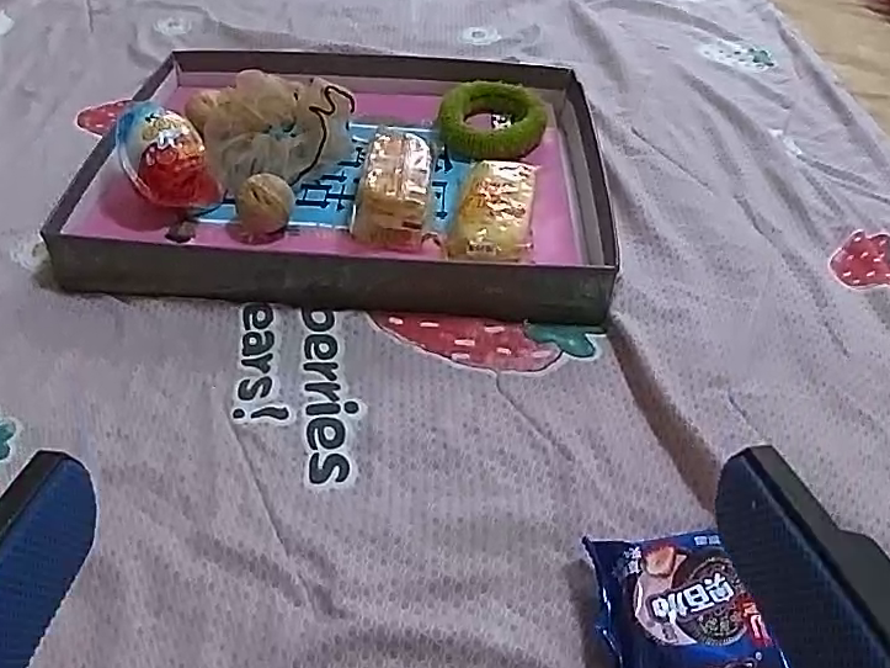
Of the walnut and the blue cookie packet at [683, 621], is the blue cookie packet at [683, 621] the one that isn't nearer the camera?
1) yes 2) no
Answer:
2
If the blue cookie packet at [683, 621] were turned to face away from the egg-shaped toy, which way would it face in the image, left or right?
1) right 2) left
Answer:
1
Would a small pan to the left move the walnut closer to the edge of the picture?
1) yes 2) no
Answer:
2
Claim one: the walnut sits left of the blue cookie packet at [683, 621]. Claim two: the walnut sits right of the blue cookie packet at [683, 621]. Which claim is false, the second claim or the first claim?
1) the first claim 2) the second claim
Answer:
2
Which way should the camera turn, right or left, for the egg-shaped toy to still be visible after whatever is at the centre of the current view has left the frame?
1) right 2) left
Answer:
2
